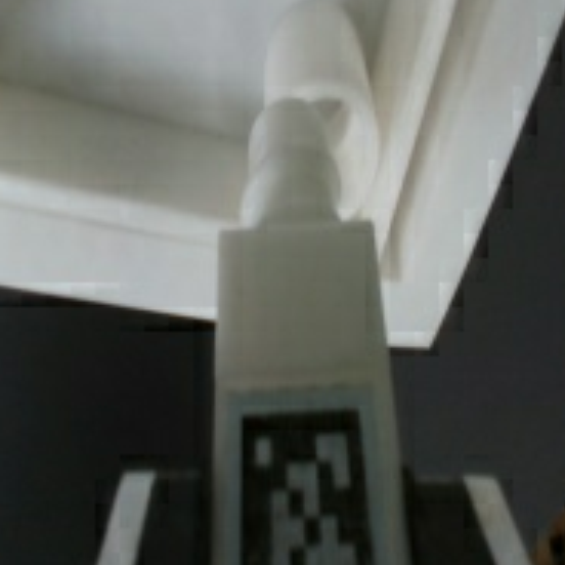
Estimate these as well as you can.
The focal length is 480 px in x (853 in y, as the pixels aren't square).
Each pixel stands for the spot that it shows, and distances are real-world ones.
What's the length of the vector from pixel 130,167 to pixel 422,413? About 164 millimetres apart.
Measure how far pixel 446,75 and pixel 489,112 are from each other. About 14 millimetres apart.
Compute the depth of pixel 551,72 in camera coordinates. 169 millimetres, roughly.
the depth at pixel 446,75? That's 138 millimetres.
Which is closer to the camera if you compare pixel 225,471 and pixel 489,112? The closer one is pixel 225,471.
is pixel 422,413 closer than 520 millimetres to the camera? yep
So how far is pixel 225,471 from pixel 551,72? Around 149 millimetres, point to point.
